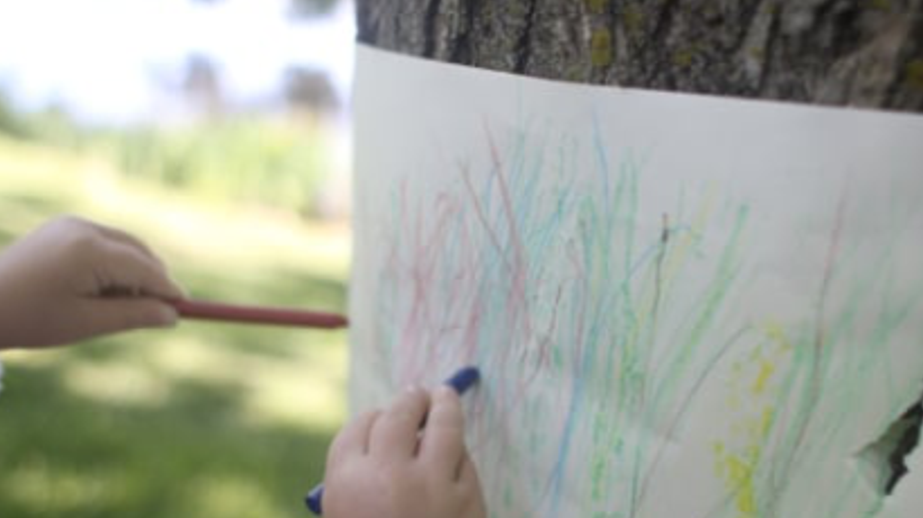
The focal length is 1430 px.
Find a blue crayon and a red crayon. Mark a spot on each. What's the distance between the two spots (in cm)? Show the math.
Blue crayon: pixel (451, 381), depth ≈ 49.7 cm
Red crayon: pixel (257, 314), depth ≈ 60.5 cm
Offset across the image ≈ 8.9 cm
Depth offset = 60.5 - 49.7 = 10.8 cm
Total distance = √(offset across the image² + depth offset²) = √(8.9² + 10.8²) = 14.0 cm
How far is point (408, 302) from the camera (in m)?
0.533
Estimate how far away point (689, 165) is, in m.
0.418
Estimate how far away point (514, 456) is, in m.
0.488
